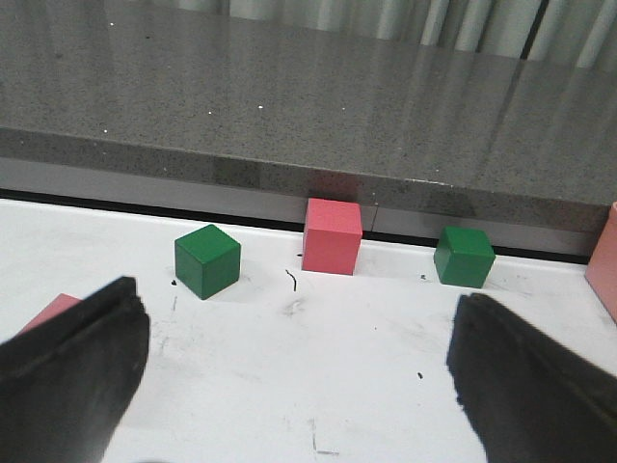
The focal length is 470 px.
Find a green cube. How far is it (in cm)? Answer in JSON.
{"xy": [206, 253], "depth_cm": 46.4}
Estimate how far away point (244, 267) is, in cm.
52.7
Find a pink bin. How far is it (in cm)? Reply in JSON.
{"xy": [601, 274], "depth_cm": 55.5}
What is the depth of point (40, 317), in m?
0.36
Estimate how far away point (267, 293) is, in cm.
49.8
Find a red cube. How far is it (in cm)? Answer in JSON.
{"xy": [333, 227], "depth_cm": 50.7}
